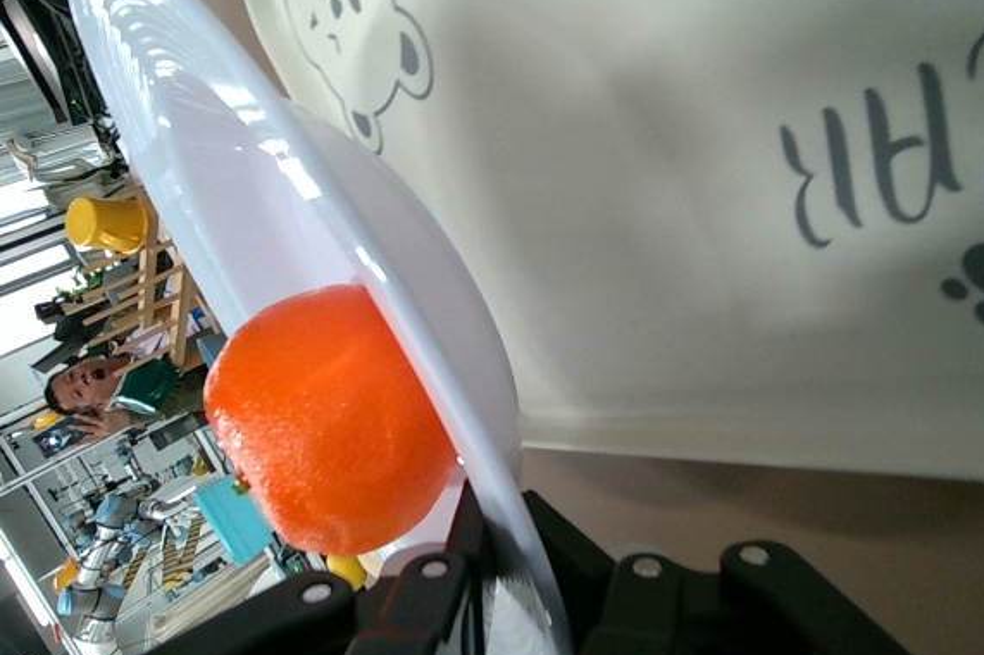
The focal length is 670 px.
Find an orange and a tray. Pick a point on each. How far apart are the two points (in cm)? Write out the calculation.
Orange: pixel (324, 440), depth ≈ 15.0 cm
Tray: pixel (724, 78), depth ≈ 15.8 cm
Difference across the image ≈ 12.5 cm
Depth difference = 15.8 - 15.0 = 0.8 cm
Straight-line distance = sqrt(difference across the image^2 + depth difference^2) = sqrt(12.5^2 + 0.8^2) = 12.5 cm
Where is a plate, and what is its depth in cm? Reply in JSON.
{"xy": [371, 240], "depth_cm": 11.2}
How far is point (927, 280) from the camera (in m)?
0.141
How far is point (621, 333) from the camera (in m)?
0.237
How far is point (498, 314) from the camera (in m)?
0.303
